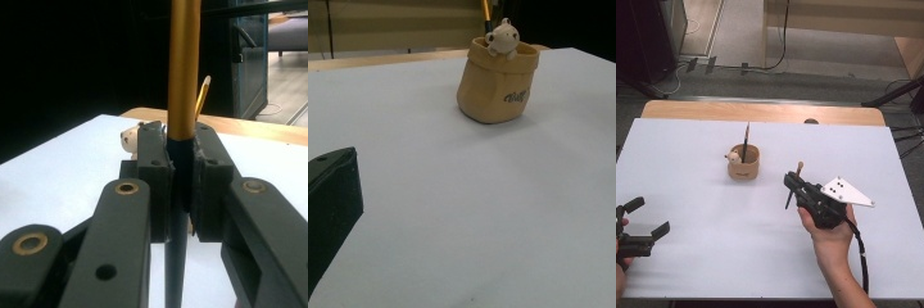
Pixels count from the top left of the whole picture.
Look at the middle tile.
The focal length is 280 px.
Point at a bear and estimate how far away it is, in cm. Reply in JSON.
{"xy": [503, 37], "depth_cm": 25.4}
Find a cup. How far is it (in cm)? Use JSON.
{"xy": [496, 81], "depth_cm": 28.3}
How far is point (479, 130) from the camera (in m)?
0.298
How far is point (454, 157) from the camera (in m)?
0.251
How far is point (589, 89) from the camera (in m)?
0.461
